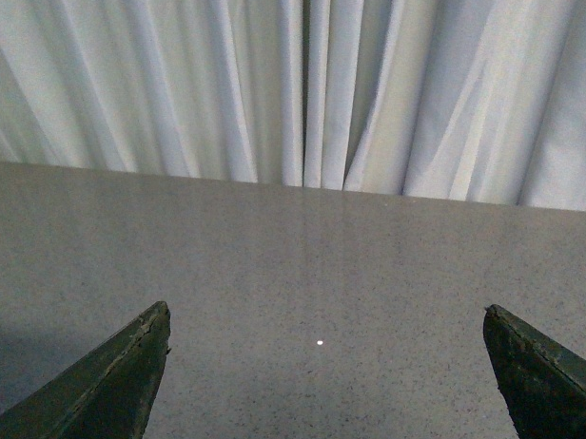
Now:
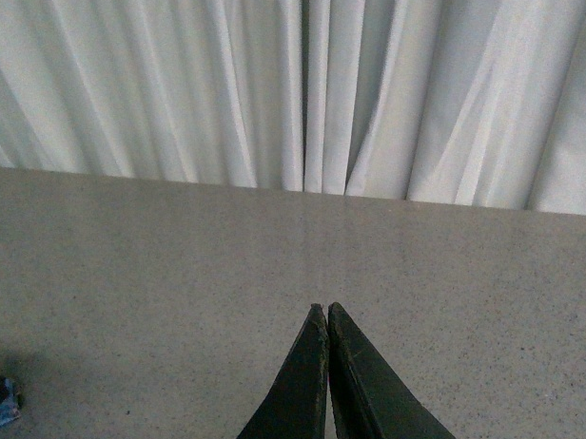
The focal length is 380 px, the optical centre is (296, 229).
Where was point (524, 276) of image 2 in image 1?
[514, 266]
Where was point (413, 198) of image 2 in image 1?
[409, 193]
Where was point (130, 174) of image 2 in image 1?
[134, 169]
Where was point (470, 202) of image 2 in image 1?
[463, 198]
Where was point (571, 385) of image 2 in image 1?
hidden
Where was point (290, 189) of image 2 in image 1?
[290, 184]
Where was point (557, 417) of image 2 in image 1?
hidden
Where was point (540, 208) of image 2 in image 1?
[531, 203]
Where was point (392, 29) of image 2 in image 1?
[389, 30]
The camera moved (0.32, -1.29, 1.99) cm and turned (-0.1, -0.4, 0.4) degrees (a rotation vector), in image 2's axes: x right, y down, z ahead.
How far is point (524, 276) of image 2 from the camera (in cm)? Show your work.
In image 1: (514, 266)
Lens distortion: small
Corrected for the turn = (514, 266) rotated by (0.1, 0.4, -0.4) degrees = (518, 264)
Shift in y = 264 - 276 = -12 px
Pixels from centre = 264 - 229 = 35 px
Depth = (focal length * move down - pixels from centre * move ahead) / shift = (380 * (-1.29) - 35 * 1.99) / (-12) = (-490.2 - 69.65) / (-12) = -559.85 / (-12) = 46.7 cm
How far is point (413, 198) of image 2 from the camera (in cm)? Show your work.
In image 1: (409, 193)
Lens distortion: small
Corrected for the turn = (409, 193) rotated by (0.1, 0.4, -0.4) degrees = (412, 191)
Shift in y = 191 - 198 = -7 px, too small to triangulate
Estimated depth ≈ 63.0 cm
